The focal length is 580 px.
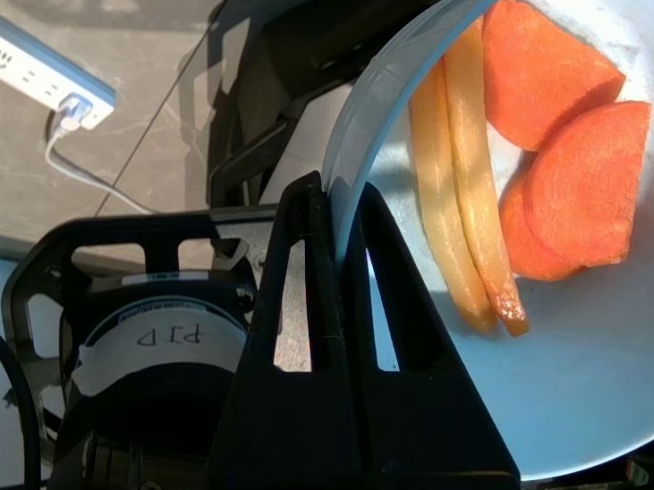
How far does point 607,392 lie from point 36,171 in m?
0.857

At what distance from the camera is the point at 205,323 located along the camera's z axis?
0.881 feet

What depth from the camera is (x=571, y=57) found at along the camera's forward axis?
0.444 ft

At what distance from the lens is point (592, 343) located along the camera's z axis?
16.0cm

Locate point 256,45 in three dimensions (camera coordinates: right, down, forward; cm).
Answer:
(-8.2, -23.1, 66.0)

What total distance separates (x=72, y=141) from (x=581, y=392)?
787 millimetres

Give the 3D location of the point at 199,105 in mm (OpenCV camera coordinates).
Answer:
(-176, -191, 782)

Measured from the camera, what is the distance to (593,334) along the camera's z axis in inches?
6.36

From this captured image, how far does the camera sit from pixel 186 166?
0.875 meters

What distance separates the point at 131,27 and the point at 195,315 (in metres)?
0.515

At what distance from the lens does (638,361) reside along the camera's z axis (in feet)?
0.504

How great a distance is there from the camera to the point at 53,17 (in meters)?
0.630

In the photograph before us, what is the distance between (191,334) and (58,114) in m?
0.559

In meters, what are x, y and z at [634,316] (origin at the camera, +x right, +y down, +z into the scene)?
(0.079, 0.018, 0.158)

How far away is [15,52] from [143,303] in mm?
508

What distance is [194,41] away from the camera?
696 millimetres

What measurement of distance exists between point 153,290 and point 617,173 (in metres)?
0.207

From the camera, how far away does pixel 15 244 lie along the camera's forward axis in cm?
97.5
